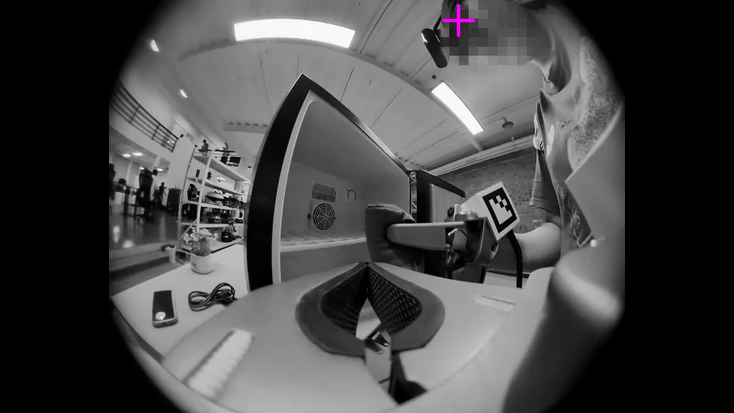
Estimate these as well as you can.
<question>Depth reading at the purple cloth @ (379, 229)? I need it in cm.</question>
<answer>The image puts the purple cloth @ (379, 229) at a depth of 16.5 centimeters.</answer>
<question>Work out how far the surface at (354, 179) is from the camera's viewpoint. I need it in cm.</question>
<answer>The estimated depth of the surface at (354, 179) from the camera is 43.5 centimeters.</answer>
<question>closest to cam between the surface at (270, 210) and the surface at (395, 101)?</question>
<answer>From the camera's viewpoint, the closer of the surface at (270, 210) and the surface at (395, 101) is the surface at (270, 210).</answer>
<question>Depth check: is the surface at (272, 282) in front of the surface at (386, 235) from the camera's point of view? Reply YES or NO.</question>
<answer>YES.</answer>
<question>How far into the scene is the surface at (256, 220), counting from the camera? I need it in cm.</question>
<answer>From where the picture was taken, the surface at (256, 220) is about 8.1 centimeters away.</answer>
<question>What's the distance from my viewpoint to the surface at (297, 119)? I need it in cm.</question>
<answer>The surface at (297, 119) sits 10.7 centimeters from the camera.</answer>
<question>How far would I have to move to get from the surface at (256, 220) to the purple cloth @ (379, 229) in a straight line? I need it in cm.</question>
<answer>A straight line from the surface at (256, 220) to the purple cloth @ (379, 229) would be 13.9 centimeters long.</answer>
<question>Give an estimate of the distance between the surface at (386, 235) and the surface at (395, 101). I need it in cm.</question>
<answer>The vector from the surface at (386, 235) to the surface at (395, 101) has a length of 216.7 centimeters.</answer>
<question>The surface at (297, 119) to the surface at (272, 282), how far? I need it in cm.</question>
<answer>Straight-line distance, the surface at (297, 119) to the surface at (272, 282): 16.6 centimeters.</answer>
